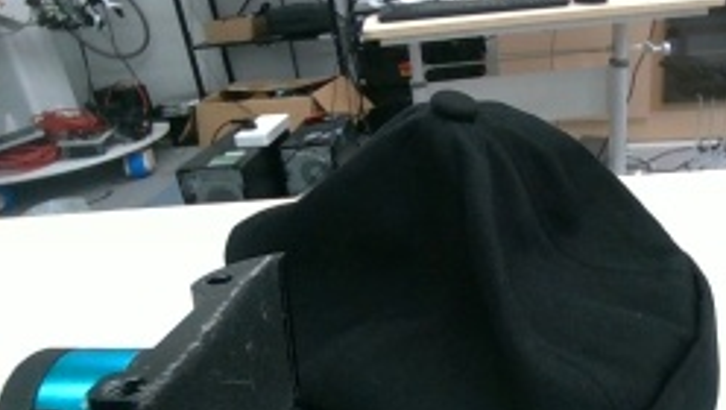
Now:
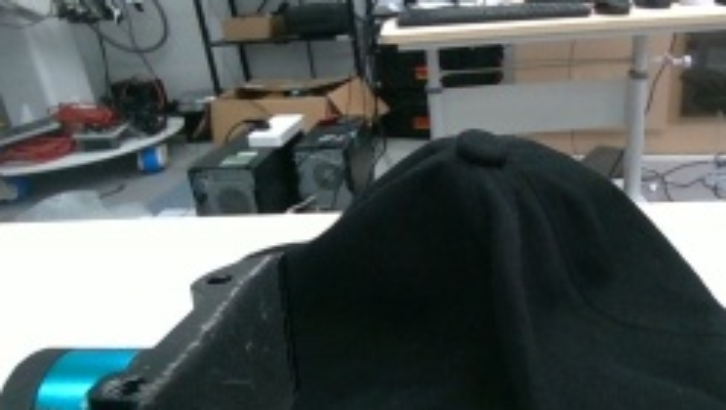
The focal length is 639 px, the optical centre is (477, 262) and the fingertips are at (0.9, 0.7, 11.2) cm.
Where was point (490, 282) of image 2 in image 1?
[465, 222]
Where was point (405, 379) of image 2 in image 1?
[392, 313]
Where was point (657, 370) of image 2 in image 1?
[620, 301]
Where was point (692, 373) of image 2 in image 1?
[652, 303]
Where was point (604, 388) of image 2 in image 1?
[571, 315]
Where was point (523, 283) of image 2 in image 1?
[494, 221]
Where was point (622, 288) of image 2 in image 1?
[588, 235]
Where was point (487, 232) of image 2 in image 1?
[461, 178]
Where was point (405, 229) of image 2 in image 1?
[388, 181]
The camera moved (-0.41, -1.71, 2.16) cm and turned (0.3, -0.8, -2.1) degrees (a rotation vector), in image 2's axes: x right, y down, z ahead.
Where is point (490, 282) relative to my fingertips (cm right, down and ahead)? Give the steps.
Same point in image 1: (465, 222)
Lens distortion: small
With the camera's turn undone = (465, 222) rotated by (-0.3, 0.8, 2.1) degrees = (475, 225)
Disparity in y = 225 - 282 = -57 px
Pixels from centre = 225 - 262 = -37 px
Depth = (focal length × move down - pixels from centre × move ahead) / disparity = (639 × (-1.71) - (-37) × 2.16) / (-57) = (-1092.69 - (-79.92)) / (-57) = -1012.77 / (-57) = 17.8 cm
Right of the camera = (x - centre x) × depth / focal length = (490 - 477) × 17.8 / 639 = 0.4 cm
Down from the camera = (y - centre y) × depth / focal length = (282 - 262) × 17.8 / 639 = 0.6 cm
Offset = (right, down, depth) - fingertips = (0.4, 0.6, 17.8) - (0.9, 0.7, 11.2) = (-0.5, -0.1, 6.6) cm
Between the fingers? no
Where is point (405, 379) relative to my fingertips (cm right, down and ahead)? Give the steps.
Same point in image 1: (392, 313)
Lens distortion: small
With the camera's turn undone = (392, 313) rotated by (-0.3, 0.8, 2.1) degrees = (399, 313)
Disparity in y = 313 - 379 = -66 px
Pixels from centre = 313 - 262 = 51 px
Depth = (focal length × move down - pixels from centre × move ahead) / disparity = (639 × (-1.71) - 51 × 2.16) / (-66) = (-1092.69 - 110.16) / (-66) = -1202.85 / (-66) = 18.2 cm
Right of the camera = (x - centre x) × depth / focal length = (405 - 477) × 18.2 / 639 = -2.1 cm
Down from the camera = (y - centre y) × depth / focal length = (379 - 262) × 18.2 / 639 = 3.3 cm
Offset = (right, down, depth) - fingertips = (-2.1, 3.3, 18.2) - (0.9, 0.7, 11.2) = (-3.0, 2.6, 7.0) cm
Between the fingers? no
